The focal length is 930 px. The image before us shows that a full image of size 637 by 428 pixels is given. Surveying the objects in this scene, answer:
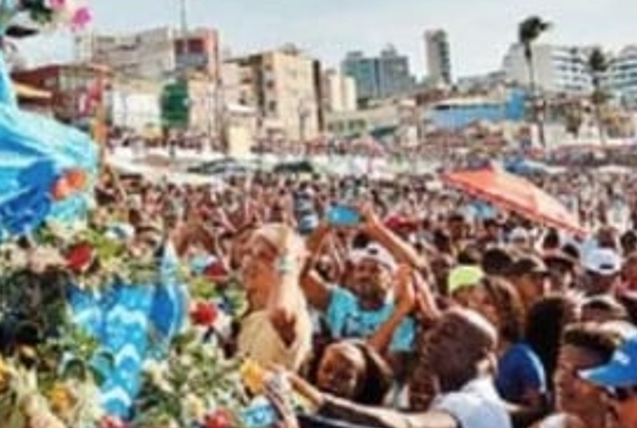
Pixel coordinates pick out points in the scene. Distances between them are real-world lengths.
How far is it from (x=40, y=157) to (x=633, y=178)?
264ft

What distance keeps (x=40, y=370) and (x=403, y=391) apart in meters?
2.31

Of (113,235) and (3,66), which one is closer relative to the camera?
(113,235)

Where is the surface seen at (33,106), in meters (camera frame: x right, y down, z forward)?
(-1.66, -0.63, 5.24)

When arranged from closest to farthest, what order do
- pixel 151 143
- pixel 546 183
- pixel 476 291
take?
pixel 476 291
pixel 151 143
pixel 546 183

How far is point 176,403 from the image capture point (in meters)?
3.22

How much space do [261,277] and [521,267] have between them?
102 inches

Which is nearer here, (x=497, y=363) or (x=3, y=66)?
(x=3, y=66)

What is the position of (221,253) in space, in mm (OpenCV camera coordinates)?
(-817, 330, 7742)

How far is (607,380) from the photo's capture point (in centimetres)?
295

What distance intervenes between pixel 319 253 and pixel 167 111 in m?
41.0

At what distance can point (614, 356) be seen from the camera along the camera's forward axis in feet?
9.98

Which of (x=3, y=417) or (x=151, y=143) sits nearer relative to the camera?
(x=3, y=417)

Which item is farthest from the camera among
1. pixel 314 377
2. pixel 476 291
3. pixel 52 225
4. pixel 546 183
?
pixel 546 183

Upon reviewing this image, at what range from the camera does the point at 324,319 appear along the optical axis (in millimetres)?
6858

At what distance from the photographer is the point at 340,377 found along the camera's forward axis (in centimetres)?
445

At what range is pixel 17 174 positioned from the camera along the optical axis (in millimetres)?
3251

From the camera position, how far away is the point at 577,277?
904 centimetres

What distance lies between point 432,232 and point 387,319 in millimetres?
8295

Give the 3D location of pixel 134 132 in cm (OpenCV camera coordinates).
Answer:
(-889, -395, 4404)

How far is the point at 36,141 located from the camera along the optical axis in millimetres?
3371

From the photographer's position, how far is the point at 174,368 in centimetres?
336

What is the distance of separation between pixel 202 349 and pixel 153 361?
0.74 feet
